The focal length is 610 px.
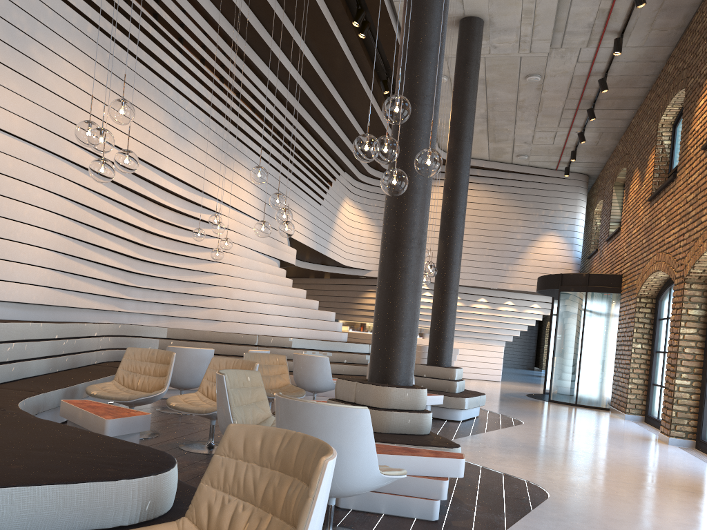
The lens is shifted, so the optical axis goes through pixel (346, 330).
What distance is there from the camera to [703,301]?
8051 mm

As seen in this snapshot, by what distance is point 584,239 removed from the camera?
62.0 feet

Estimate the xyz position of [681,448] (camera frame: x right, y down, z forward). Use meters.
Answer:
(4.31, 1.52, 7.84)

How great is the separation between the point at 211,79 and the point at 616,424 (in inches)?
325

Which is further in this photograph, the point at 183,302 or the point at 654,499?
the point at 183,302

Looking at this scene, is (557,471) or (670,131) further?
(670,131)

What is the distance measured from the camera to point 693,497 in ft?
16.5

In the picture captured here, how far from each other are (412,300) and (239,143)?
5.82 m

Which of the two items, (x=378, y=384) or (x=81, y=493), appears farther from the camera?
(x=378, y=384)

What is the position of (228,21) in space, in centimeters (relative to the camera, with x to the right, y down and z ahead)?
(-170, -448, 882)

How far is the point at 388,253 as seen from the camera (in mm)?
4922

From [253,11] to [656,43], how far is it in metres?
6.36

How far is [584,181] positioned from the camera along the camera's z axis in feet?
56.2

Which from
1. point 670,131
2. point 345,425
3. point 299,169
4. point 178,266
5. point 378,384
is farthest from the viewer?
point 299,169

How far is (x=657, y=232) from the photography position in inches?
386

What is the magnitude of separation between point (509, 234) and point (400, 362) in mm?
13223

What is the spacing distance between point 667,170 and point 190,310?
834 centimetres

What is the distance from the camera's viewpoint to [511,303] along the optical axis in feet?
59.5

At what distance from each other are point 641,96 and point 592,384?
5.69m

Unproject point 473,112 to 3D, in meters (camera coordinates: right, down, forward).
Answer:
(1.93, -3.32, 9.23)

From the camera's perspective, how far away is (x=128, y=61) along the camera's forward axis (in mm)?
6710

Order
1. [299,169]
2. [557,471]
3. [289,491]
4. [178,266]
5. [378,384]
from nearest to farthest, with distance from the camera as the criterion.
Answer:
[289,491], [378,384], [557,471], [178,266], [299,169]

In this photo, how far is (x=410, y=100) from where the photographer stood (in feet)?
16.0
